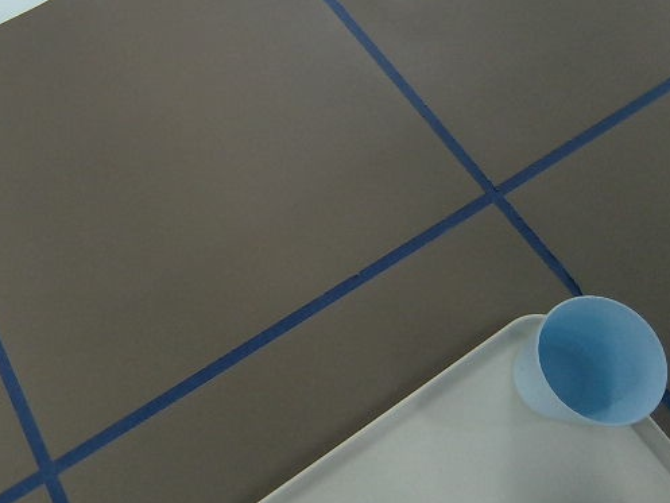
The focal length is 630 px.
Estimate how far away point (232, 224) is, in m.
0.51
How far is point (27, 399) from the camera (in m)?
0.47
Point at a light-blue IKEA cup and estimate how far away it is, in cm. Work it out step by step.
Location: (591, 367)
Endpoints: (517, 355), (667, 365)
Apparent size = √((667 − 517)² + (365 − 355)²) = 150 px
True size ≈ 9.5 cm
Distance from the camera = focal length × true size ÷ apparent size = 630 × 9.5 ÷ 150 = 39.9 cm
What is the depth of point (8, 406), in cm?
46.6
